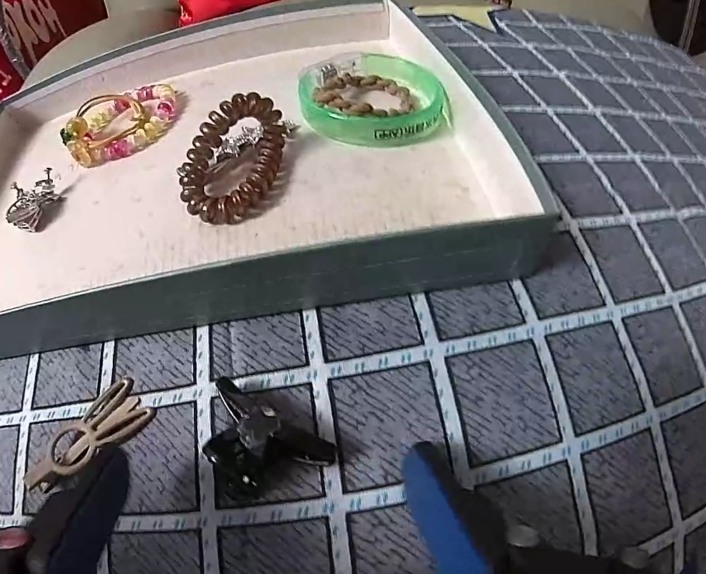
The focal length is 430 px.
Depth to the spot at pixel <115, 286>, please.
=> About 11.8 centimetres.
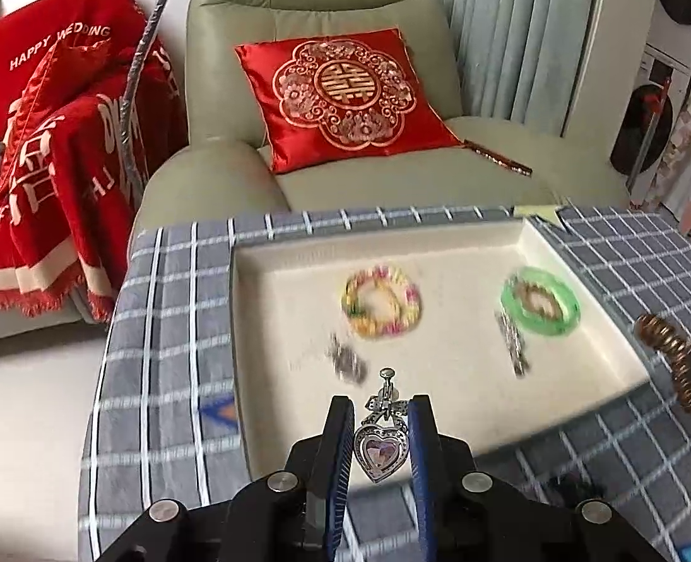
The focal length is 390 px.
Depth to the spot at pixel <455, 216>, please.
=> About 42.5 centimetres.
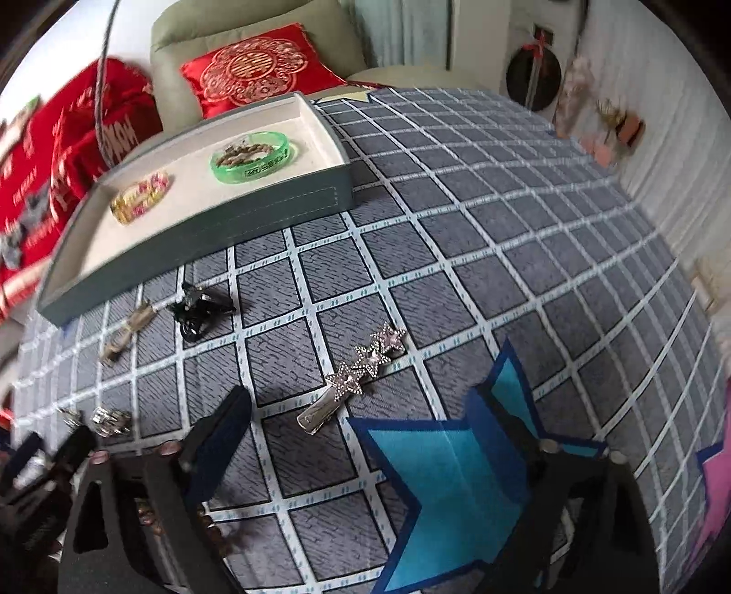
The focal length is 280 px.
Depth to the spot at pixel <372, 238>, please.
=> About 16.5 centimetres.
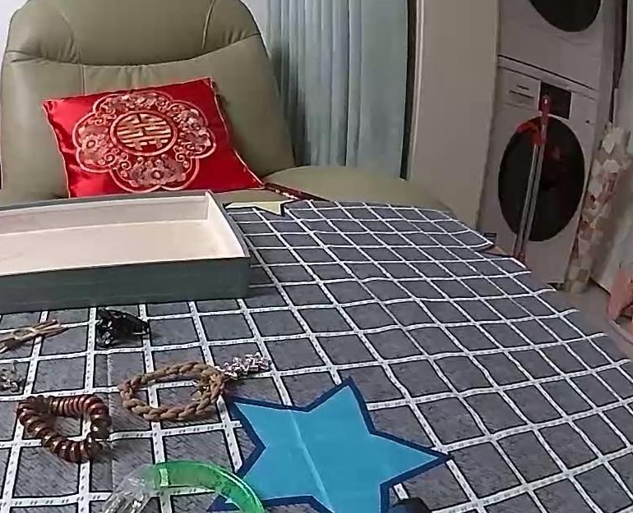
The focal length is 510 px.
Depth to the spot at pixel <222, 238>, please.
=> About 50.8 centimetres.
